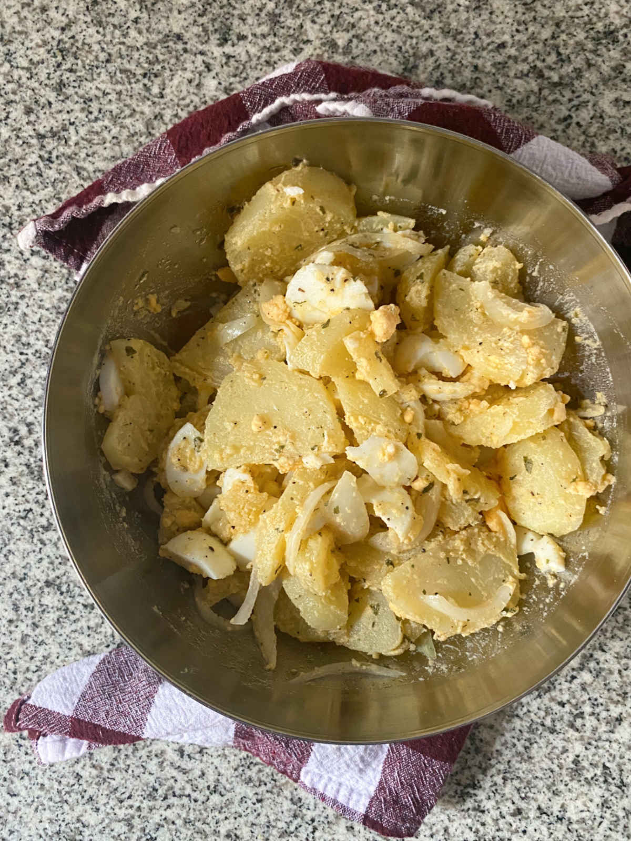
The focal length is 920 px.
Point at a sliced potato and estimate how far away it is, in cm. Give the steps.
Position in the image: (271, 418)
Opposite edges: (207, 423), (336, 414)
Apparent span = sqrt((336 - 207)**2 + (423 - 414)**2) = 129 px
Physical span ~ 5.5 cm
Distance from the camera = focal length * physical span / apparent span = 920 * 5.5 / 129 = 39.2 cm
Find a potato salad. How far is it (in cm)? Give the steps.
Position in the image: (354, 430)
Opposite edges: (114, 341), (565, 556)
Apparent span = sqrt((565 - 114)**2 + (556 - 341)**2) = 500 px
Physical span ~ 21.4 cm
Distance from the camera = focal length * physical span / apparent span = 920 * 21.4 / 500 = 39.4 cm
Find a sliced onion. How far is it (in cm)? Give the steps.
Position in the image: (347, 670)
Opposite edges: (287, 681), (405, 672)
Apparent span = sqrt((405 - 287)**2 + (681 - 672)**2) = 118 px
Physical span ~ 5.3 cm
Distance from the camera = focal length * physical span / apparent span = 920 * 5.3 / 118 = 41.3 cm
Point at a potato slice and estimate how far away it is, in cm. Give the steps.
Position in the image: (456, 583)
Opposite edges: (390, 606), (517, 561)
Apparent span = sqrt((517 - 390)**2 + (606 - 561)**2) = 135 px
Physical span ~ 5.7 cm
Distance from the camera = focal length * physical span / apparent span = 920 * 5.7 / 135 = 38.8 cm
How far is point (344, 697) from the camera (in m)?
0.40
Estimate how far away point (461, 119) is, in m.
0.40
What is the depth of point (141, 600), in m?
0.40
